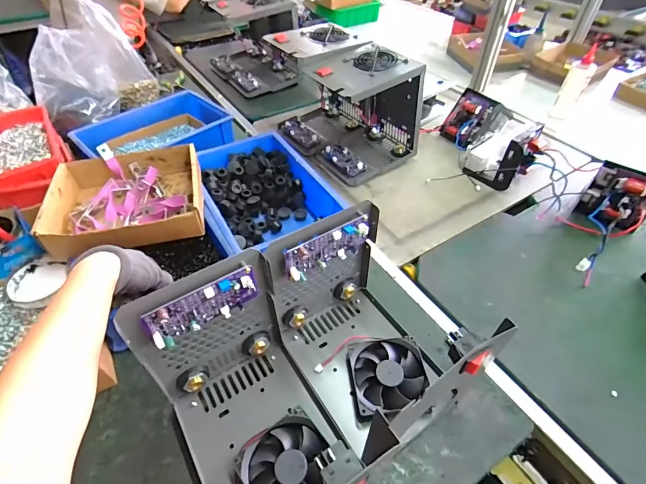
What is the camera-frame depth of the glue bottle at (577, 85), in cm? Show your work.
Edges: (596, 41), (557, 119)
Actual span across the view: about 22.0 cm
Apparent span = sqrt((596 - 557)^2 + (119 - 41)^2) = 87 px
Focal length: about 360 px
Distance from the camera = focal length * actual span / apparent span = 360 * 22.0 / 87 = 91.0 cm
